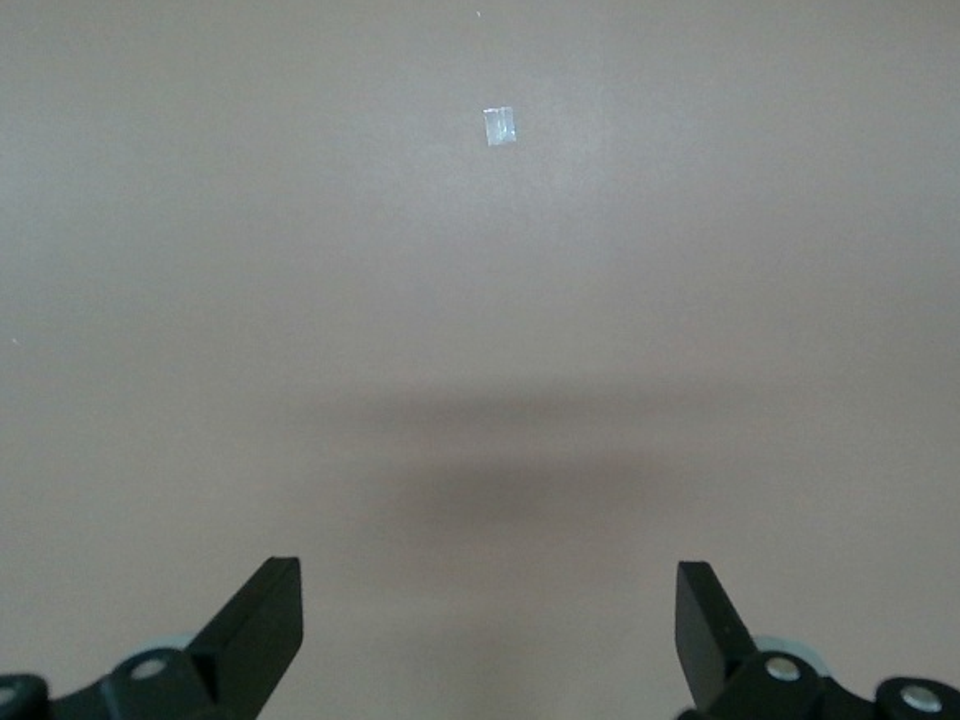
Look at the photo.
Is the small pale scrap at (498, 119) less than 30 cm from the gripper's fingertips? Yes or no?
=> No.
